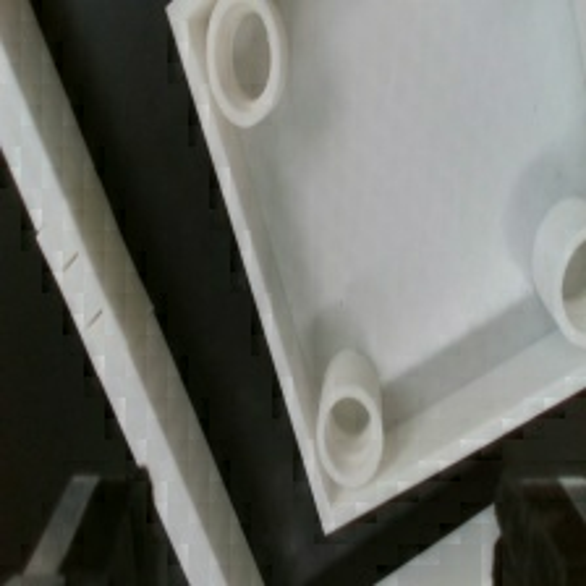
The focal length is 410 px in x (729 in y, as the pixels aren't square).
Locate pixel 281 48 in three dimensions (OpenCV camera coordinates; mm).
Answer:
(-7, -59, 182)

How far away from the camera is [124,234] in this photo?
23.0 cm

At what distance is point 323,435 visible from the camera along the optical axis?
0.21 m

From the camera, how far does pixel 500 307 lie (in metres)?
0.21

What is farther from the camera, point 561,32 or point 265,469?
point 265,469

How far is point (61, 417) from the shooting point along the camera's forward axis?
25.8cm

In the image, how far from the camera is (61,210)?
0.20 metres

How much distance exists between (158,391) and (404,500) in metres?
0.14

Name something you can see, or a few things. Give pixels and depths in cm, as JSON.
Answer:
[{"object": "socket", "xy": [351, 414], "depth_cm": 23.2}]

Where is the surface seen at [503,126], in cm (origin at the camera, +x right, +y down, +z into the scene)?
(9.7, -4.3, 19.6)

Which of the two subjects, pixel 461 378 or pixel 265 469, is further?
pixel 265 469

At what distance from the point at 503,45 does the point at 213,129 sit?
13.4 centimetres

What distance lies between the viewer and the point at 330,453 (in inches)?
8.35

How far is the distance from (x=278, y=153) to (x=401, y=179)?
0.205 ft

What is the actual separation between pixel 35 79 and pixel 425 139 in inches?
7.54

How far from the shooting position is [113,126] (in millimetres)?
219

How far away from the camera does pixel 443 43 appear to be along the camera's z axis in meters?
0.19

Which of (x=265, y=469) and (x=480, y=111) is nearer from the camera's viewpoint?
(x=480, y=111)
